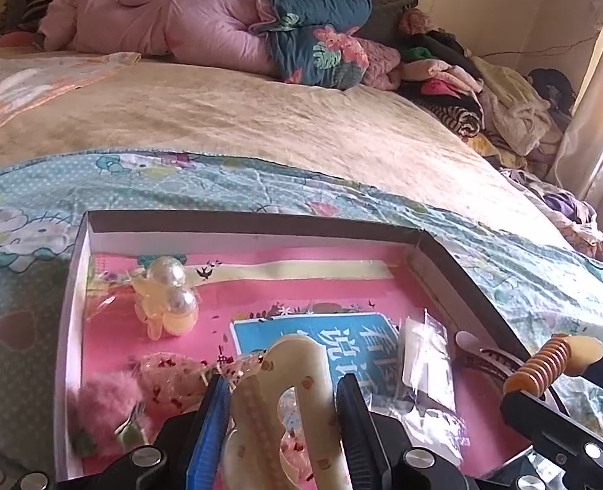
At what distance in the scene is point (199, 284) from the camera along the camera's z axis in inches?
10.10

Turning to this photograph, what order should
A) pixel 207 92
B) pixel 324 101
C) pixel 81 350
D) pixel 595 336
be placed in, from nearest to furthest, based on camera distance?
pixel 81 350
pixel 595 336
pixel 207 92
pixel 324 101

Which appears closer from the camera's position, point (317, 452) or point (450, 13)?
point (317, 452)

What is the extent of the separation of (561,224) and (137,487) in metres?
1.57

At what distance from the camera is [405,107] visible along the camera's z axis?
4.234ft

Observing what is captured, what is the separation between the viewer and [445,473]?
0.215 feet

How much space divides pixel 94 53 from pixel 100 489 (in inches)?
51.73

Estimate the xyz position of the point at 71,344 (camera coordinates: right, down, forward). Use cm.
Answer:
(-11.5, 4.7, 16.1)

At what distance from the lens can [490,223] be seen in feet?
1.86

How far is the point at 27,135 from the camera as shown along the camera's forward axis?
39.0 centimetres

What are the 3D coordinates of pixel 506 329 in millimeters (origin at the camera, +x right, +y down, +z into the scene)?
(164, 62, 267)

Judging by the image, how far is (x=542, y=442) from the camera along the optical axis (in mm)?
114

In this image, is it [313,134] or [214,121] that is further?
[313,134]

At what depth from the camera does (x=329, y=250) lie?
326 mm

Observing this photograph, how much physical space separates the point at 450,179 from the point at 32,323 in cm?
71.3

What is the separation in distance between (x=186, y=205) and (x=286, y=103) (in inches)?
21.55

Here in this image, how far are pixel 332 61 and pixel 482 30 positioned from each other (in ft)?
5.49

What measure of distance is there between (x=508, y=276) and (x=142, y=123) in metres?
0.53

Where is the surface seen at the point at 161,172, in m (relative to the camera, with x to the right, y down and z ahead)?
(-0.144, -0.078, 0.373)

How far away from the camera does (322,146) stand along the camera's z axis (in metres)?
0.58

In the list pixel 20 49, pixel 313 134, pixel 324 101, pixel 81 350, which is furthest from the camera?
pixel 20 49

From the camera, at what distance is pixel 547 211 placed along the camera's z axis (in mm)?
1260

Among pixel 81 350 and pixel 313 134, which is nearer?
pixel 81 350
